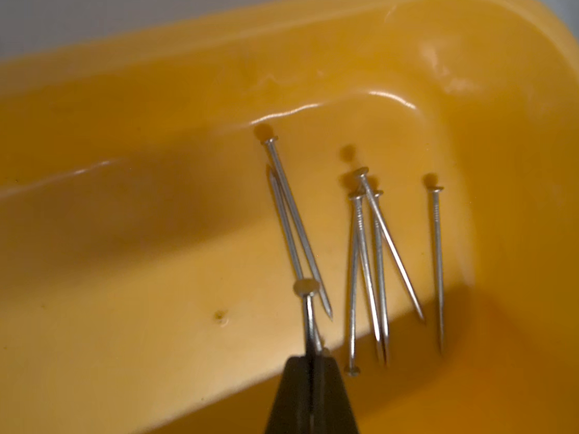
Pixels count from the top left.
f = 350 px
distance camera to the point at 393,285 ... 155mm.
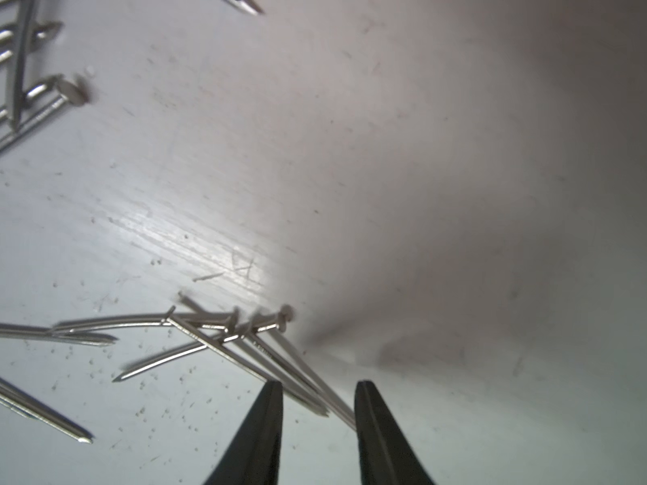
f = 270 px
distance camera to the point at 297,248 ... 94mm.
